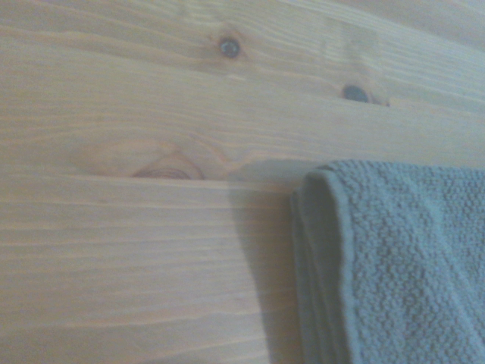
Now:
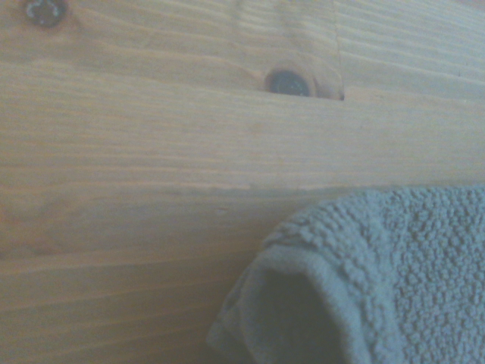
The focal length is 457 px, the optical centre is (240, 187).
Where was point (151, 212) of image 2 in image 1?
[287, 165]
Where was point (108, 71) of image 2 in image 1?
[261, 82]
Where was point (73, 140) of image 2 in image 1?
[247, 120]
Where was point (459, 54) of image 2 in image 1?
[462, 80]
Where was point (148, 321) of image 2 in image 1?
[290, 227]
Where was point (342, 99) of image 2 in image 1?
[388, 106]
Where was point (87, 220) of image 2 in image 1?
[257, 165]
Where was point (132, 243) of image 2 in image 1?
[279, 181]
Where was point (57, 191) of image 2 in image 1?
[242, 147]
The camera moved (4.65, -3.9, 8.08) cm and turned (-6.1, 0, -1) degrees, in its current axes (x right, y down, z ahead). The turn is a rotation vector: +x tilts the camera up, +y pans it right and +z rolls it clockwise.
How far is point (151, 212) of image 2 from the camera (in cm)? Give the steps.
Match in image 1: (287, 165)
Lens distortion: small
Without the rotation = (287, 165) rotated by (6.1, 0, 1) degrees = (288, 117)
Parallax in x = 288 - 151 = 137 px
Pixels from centre = 288 - 240 = 48 px
Depth = (focal length × move right - pixels from centre × move ahead) / parallax = (457 × 4.65 - 48 × 8.08) / 137 = (2125.05 - 387.84) / 137 = 1737.21 / 137 = 12.7 cm
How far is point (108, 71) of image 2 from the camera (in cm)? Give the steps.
Match in image 1: (261, 82)
Lens distortion: small
Without the rotation = (261, 82) rotated by (6.1, 0, 1) degrees = (264, 30)
Parallax in x = 264 - 108 = 156 px
Pixels from centre = 264 - 240 = 24 px
Depth = (focal length × move right - pixels from centre × move ahead) / parallax = (457 × 4.65 - 24 × 8.08) / 156 = (2125.05 - 193.92) / 156 = 1931.13 / 156 = 12.4 cm
